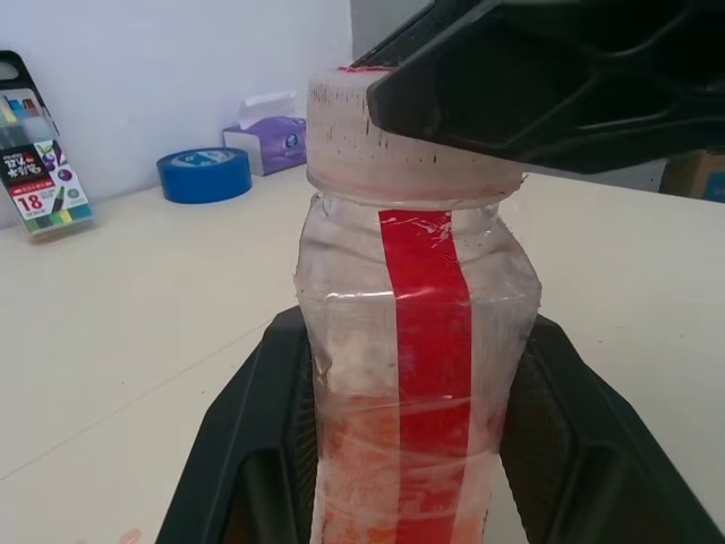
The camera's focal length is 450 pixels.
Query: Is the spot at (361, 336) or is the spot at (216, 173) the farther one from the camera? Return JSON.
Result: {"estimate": "spot at (216, 173)"}
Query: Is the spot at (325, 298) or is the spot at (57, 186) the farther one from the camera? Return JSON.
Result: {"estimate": "spot at (57, 186)"}
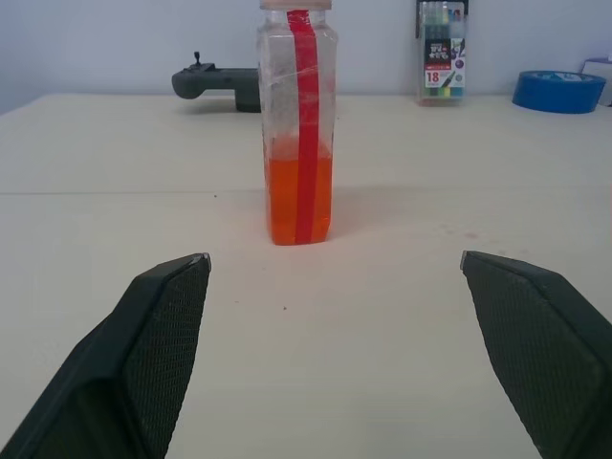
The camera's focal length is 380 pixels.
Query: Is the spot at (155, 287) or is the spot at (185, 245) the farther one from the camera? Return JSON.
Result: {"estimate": "spot at (185, 245)"}
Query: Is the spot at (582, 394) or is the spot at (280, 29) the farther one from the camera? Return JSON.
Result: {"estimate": "spot at (280, 29)"}
